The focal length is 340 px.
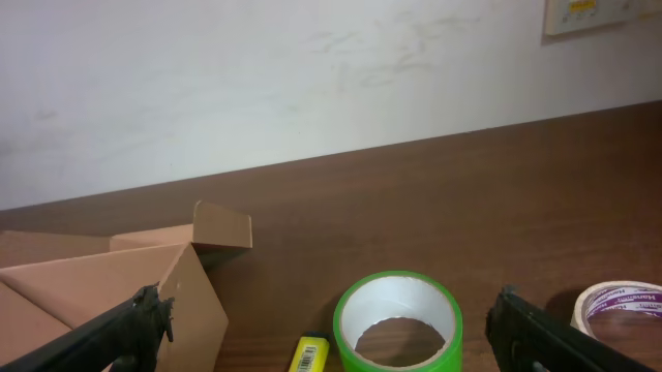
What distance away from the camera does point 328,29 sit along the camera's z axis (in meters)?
0.533

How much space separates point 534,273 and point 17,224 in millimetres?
839

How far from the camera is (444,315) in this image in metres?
0.246

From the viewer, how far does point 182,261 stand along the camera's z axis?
0.263 metres

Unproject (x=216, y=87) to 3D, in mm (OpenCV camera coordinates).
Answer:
(-192, -169, 579)

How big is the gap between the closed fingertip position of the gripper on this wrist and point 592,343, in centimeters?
6.0

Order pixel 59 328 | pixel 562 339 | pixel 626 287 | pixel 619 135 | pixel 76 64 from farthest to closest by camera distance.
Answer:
pixel 76 64 → pixel 619 135 → pixel 59 328 → pixel 626 287 → pixel 562 339

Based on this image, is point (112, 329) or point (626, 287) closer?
point (112, 329)

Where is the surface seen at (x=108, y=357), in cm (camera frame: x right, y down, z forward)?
(-4.7, 3.7, 7.1)

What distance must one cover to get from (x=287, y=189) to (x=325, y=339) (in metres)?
0.300

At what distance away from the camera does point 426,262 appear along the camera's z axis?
34.1 centimetres

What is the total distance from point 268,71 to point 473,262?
1.418 ft

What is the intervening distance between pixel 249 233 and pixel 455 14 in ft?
1.482

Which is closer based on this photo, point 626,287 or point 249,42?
point 626,287

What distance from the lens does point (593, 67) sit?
1.812 ft

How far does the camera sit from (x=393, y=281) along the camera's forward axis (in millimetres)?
270

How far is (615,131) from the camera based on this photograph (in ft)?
1.655

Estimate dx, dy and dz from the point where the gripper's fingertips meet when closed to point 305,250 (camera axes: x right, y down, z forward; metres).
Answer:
(-0.026, 0.043, 0.302)

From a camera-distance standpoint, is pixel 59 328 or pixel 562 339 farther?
pixel 59 328

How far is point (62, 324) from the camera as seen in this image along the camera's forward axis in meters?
0.323

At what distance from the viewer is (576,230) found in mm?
341

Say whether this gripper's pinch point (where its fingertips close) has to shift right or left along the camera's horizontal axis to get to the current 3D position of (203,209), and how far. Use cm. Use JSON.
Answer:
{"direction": "left", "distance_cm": 11.8}

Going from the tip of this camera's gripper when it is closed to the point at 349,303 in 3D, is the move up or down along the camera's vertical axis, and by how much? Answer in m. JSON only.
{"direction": "down", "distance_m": 0.056}

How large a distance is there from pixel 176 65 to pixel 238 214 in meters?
0.330

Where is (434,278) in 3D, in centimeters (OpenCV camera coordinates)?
(10.2, 9.0, 32.1)

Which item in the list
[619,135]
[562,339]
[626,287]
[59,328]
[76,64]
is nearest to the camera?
[562,339]

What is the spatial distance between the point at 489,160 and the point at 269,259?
351 mm
